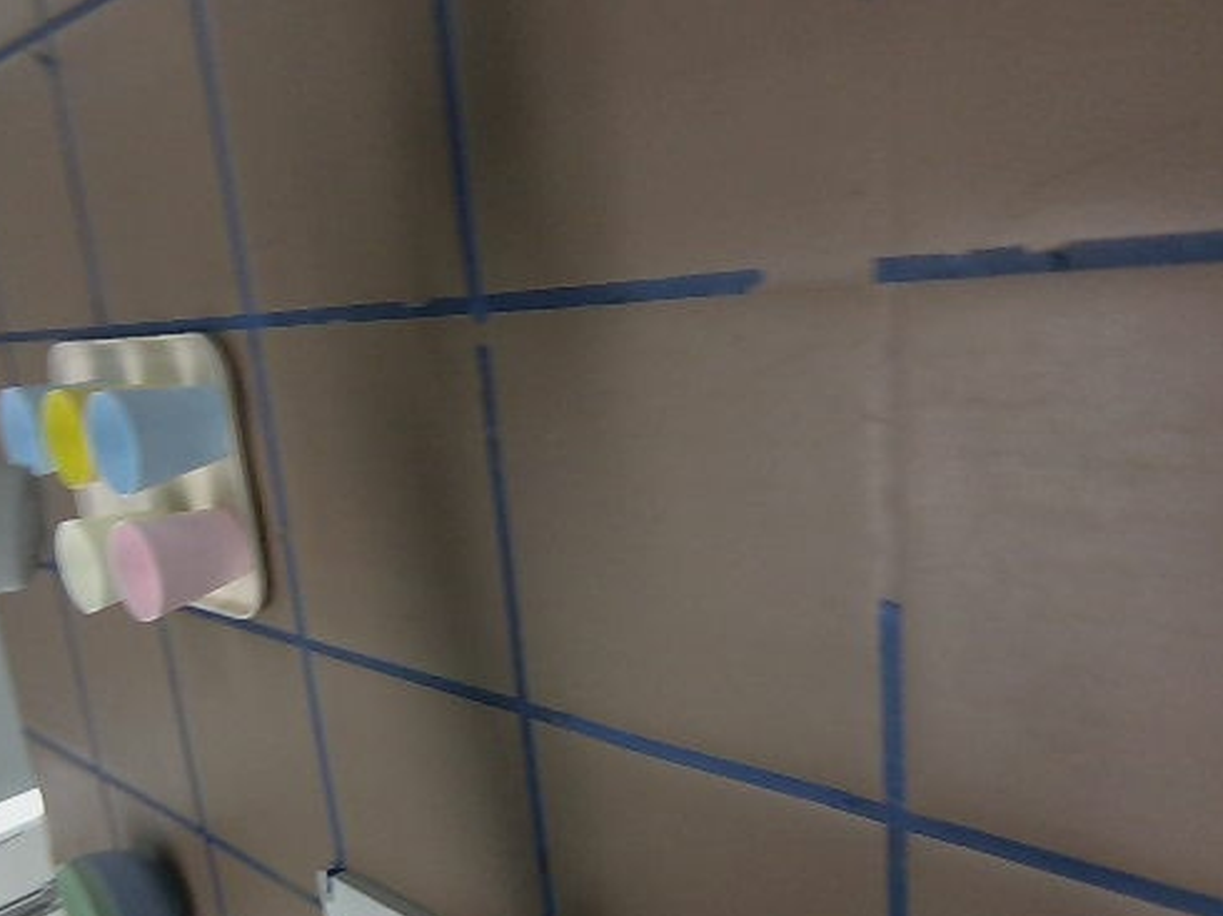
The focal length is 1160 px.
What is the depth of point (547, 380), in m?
0.61
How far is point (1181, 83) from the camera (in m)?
0.36
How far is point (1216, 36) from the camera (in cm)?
35.4
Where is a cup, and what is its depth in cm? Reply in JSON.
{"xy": [173, 560], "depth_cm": 83.6}
